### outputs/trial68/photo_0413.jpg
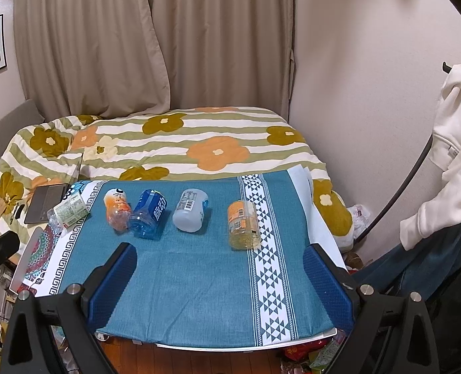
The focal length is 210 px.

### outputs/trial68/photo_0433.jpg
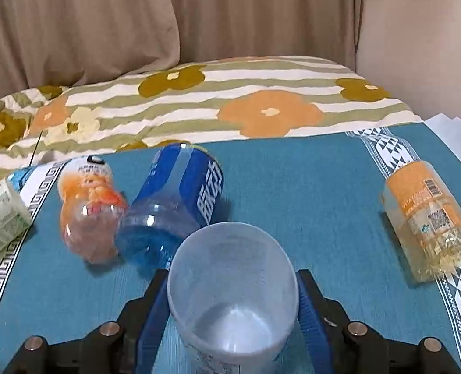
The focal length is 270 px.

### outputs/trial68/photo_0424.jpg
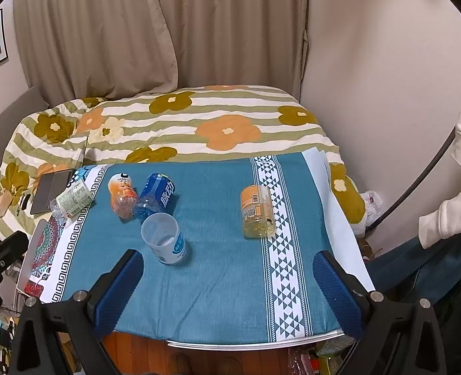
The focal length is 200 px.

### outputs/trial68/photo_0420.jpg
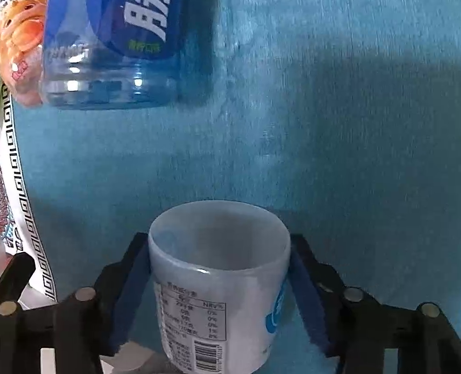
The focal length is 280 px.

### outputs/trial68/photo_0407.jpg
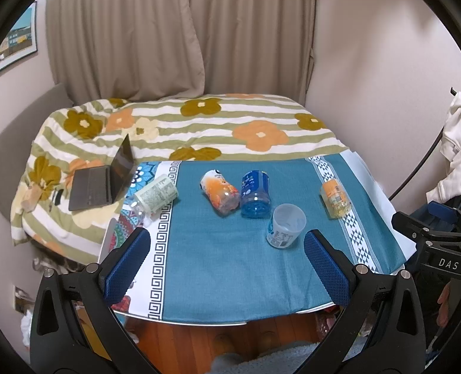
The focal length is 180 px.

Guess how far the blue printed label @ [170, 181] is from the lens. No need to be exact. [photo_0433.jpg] 18 cm
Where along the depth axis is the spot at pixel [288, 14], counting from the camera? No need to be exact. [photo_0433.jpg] 116 cm
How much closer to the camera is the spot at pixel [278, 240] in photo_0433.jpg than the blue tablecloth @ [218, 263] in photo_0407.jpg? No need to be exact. 12 cm
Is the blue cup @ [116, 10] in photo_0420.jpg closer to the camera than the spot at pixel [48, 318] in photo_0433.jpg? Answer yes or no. yes
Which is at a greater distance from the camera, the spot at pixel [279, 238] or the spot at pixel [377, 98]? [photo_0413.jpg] the spot at pixel [377, 98]
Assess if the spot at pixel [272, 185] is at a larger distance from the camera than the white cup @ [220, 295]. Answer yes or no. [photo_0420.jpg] yes
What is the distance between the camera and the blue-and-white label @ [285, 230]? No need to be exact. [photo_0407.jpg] 29 cm
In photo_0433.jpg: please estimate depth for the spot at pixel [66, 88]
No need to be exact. 126 cm
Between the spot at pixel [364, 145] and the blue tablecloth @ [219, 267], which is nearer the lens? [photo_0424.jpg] the blue tablecloth @ [219, 267]
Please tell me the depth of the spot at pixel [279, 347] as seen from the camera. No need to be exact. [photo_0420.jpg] 16 cm
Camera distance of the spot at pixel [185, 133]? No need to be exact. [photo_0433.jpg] 71 cm
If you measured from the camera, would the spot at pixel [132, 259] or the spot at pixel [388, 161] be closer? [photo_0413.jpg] the spot at pixel [132, 259]
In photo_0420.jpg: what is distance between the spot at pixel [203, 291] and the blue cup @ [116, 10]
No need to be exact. 10 cm
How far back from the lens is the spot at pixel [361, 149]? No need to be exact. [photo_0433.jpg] 29 cm
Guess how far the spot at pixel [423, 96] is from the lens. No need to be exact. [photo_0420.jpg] 9 cm
